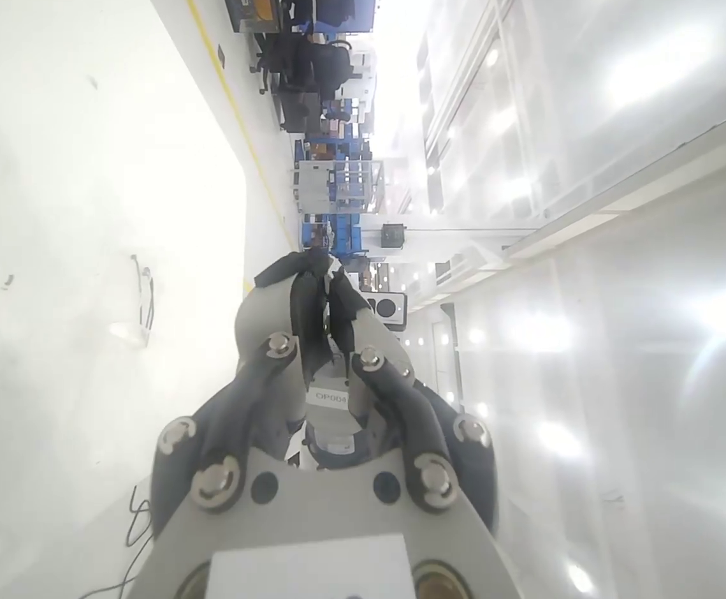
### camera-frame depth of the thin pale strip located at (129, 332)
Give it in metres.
about 0.295 m

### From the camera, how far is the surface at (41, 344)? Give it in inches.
about 7.8 in

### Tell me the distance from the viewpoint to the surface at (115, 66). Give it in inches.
about 10.4 in

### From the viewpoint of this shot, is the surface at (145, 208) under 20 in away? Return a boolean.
true

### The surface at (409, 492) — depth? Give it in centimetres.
about 6.4 cm

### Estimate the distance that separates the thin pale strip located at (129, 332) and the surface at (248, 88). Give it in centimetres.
about 337.9 cm

